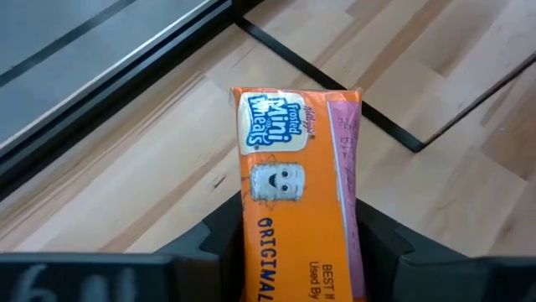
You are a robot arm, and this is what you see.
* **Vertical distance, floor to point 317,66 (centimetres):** 0.0
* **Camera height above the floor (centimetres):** 19.4
